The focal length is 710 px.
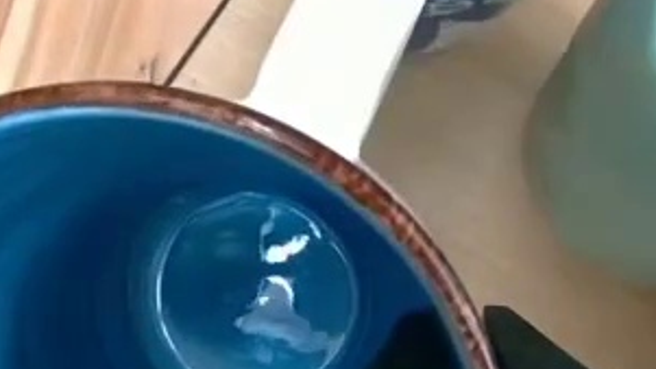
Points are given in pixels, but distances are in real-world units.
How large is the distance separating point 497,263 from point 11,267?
0.121 m

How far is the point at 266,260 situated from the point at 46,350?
44 millimetres

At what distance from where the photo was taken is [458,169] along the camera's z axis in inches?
7.68

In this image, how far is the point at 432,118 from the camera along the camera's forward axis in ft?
0.649

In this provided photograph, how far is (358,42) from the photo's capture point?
4.35 inches

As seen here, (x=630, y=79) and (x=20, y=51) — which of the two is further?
(x=20, y=51)

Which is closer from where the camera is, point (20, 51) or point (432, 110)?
point (432, 110)

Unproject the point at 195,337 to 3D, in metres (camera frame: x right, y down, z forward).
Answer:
(-0.027, 0.031, 0.147)

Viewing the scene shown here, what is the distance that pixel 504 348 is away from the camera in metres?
0.088

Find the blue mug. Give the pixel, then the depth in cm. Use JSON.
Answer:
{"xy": [96, 350], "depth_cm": 13.7}

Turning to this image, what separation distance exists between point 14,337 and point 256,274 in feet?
0.150

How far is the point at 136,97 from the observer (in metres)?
0.082

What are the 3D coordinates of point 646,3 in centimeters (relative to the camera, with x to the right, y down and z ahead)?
(4.8, -2.7, 10.4)

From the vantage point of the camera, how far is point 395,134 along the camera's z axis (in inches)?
7.75

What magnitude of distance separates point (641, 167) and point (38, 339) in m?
0.108

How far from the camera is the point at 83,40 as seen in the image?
24.8 centimetres

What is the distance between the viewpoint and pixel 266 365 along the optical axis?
14.6cm

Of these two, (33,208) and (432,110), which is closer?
(33,208)
